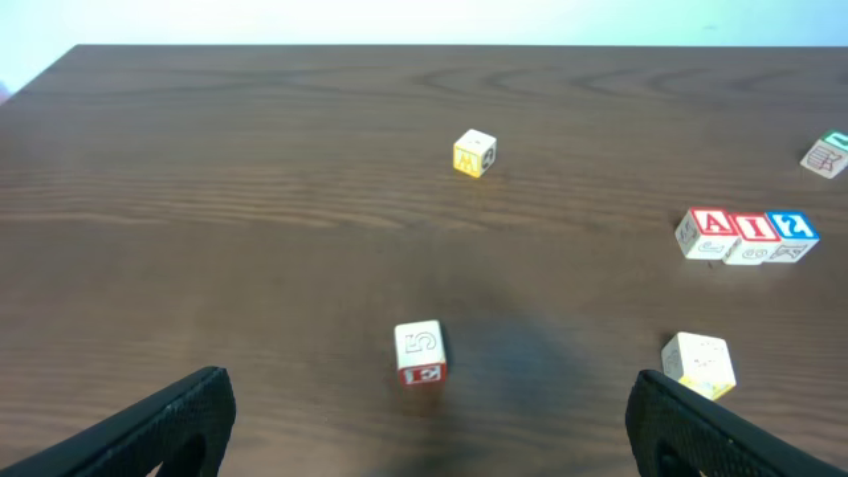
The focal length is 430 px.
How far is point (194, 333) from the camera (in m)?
0.319
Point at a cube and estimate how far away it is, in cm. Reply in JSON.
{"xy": [419, 345], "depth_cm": 27.7}
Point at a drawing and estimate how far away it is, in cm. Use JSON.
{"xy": [823, 158], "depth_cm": 41.1}
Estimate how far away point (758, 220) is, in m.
0.342
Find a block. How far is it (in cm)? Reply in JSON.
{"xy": [696, 355], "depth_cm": 27.0}
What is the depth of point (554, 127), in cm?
47.4
